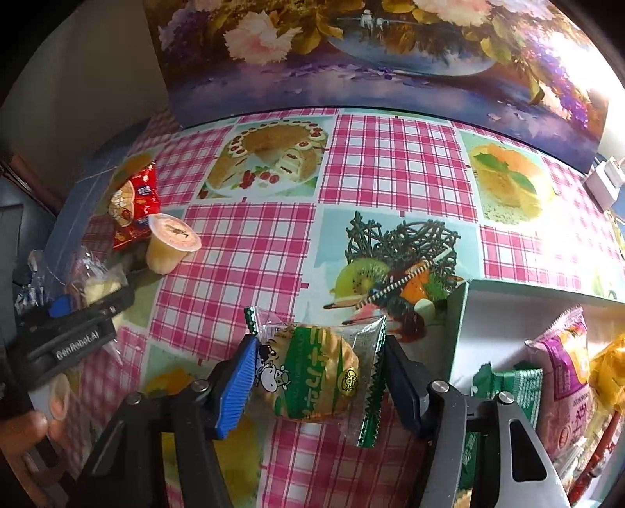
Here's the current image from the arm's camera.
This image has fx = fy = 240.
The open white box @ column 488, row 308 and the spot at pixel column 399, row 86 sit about 0.219 meters from each other.
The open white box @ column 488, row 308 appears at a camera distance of 0.117 meters.
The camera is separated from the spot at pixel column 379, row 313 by 0.137 meters.
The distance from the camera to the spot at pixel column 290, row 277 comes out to 0.153 meters.
